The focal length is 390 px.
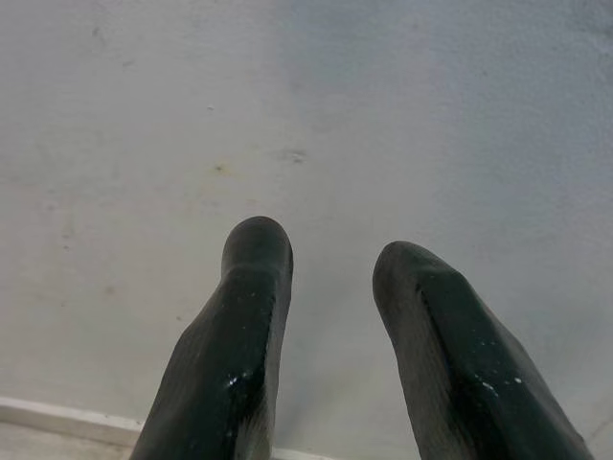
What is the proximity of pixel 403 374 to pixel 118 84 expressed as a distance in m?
0.341

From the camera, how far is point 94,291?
50.2 cm

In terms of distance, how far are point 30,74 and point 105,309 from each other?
12.05 inches

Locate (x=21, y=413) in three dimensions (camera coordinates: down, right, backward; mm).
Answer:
(353, -554, -747)

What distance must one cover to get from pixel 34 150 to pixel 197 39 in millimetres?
213

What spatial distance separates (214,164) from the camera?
0.362m

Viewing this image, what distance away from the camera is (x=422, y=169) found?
1.103 ft

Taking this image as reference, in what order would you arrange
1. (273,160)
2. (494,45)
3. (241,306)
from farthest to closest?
1. (273,160)
2. (494,45)
3. (241,306)

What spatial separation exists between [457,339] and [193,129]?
326 millimetres

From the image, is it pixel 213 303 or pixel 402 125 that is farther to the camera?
pixel 402 125

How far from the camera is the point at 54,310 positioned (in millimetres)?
538

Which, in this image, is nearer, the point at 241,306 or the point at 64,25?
the point at 241,306

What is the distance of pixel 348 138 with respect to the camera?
1.075 feet

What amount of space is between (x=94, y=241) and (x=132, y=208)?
3.19 inches

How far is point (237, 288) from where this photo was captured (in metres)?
0.068

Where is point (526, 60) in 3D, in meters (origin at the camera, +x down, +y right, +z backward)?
(-0.121, 0.155, -0.278)

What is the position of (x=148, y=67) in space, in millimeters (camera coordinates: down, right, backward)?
(-132, -131, -316)

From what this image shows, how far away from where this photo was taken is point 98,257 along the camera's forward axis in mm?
463

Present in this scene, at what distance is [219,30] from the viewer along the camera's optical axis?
292mm

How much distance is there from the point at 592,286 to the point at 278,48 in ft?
1.232

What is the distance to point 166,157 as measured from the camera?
0.364 m

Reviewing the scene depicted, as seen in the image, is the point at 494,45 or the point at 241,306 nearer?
the point at 241,306

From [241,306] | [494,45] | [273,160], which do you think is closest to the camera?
[241,306]
